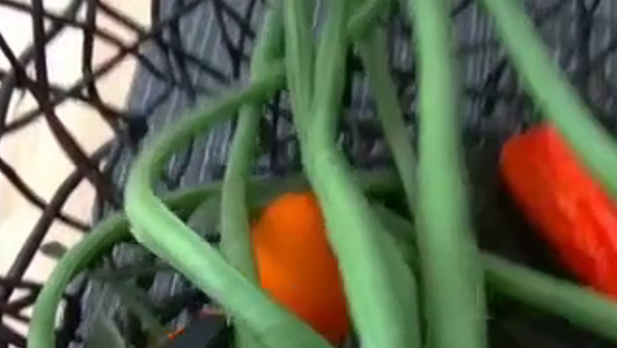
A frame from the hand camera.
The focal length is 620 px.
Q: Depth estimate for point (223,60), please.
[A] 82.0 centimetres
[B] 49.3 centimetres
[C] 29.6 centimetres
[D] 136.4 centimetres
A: [C]
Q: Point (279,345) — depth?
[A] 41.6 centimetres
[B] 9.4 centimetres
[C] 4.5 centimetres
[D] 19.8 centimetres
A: [B]
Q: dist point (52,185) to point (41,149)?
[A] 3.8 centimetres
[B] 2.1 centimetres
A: [B]
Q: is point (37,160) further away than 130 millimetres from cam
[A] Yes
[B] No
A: [A]
